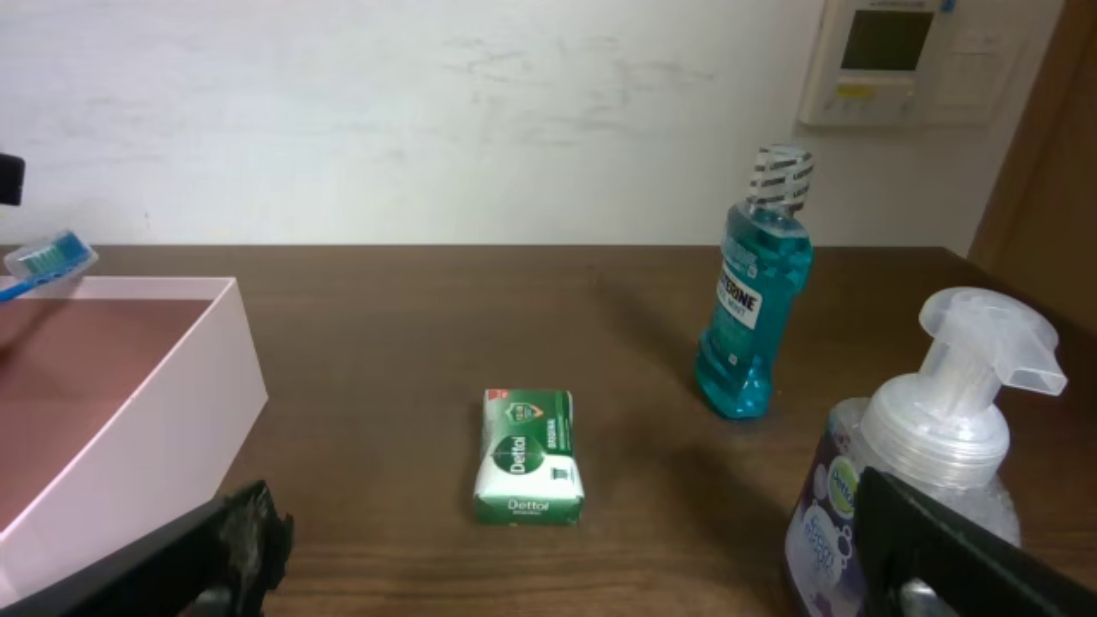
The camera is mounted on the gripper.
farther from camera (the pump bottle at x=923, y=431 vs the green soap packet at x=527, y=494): green soap packet
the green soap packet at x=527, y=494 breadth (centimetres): 5.0
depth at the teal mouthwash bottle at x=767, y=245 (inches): 12.9
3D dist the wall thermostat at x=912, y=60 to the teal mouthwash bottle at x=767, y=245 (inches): 15.8
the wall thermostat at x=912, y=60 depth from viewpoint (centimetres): 56.2
